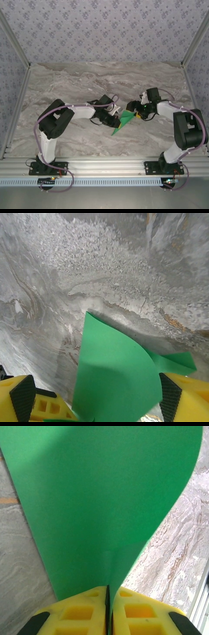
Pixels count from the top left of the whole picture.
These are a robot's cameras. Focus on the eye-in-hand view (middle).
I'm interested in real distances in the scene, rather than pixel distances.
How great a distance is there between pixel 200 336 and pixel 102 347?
0.227 feet

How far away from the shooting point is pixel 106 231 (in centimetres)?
10.8

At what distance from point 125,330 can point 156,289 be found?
0.036m

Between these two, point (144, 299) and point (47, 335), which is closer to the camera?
point (144, 299)

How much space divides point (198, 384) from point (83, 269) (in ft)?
0.335

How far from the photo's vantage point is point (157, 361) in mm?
109

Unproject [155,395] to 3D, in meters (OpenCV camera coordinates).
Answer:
(0.033, 0.051, 0.112)

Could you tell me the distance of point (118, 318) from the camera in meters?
0.120

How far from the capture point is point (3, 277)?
224 mm

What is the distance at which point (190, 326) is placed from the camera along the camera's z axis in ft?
0.302

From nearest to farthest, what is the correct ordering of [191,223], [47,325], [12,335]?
[191,223]
[47,325]
[12,335]

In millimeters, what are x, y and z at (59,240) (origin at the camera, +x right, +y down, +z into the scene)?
(-38, -64, 138)

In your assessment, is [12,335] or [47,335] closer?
[47,335]

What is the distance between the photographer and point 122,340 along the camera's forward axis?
12.1 cm

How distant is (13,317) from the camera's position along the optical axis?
9.29 inches

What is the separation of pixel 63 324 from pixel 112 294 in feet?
0.219

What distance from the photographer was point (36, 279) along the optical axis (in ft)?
0.569
